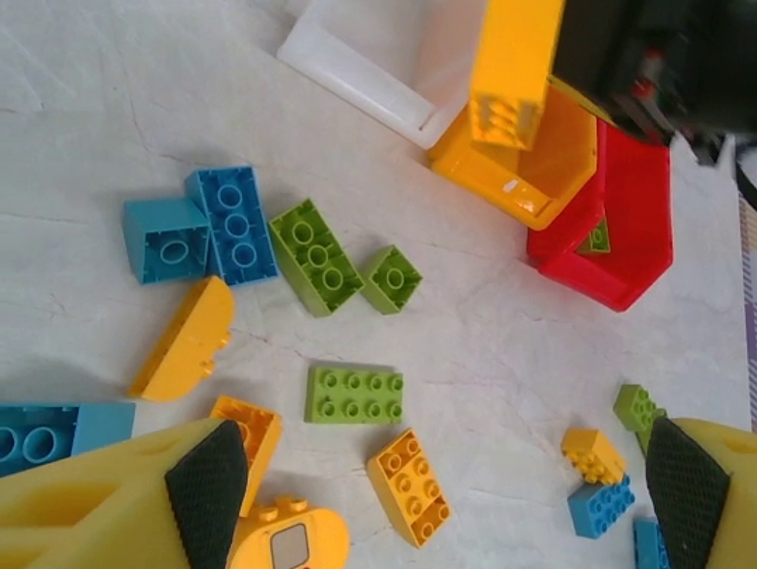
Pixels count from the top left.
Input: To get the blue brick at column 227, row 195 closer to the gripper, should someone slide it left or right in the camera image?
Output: right
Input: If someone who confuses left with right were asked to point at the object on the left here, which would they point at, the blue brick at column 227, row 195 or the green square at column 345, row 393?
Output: the green square
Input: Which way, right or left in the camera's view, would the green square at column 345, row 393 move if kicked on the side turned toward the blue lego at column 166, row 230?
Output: right
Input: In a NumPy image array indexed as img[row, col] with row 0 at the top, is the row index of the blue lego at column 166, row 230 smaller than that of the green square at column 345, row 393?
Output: yes
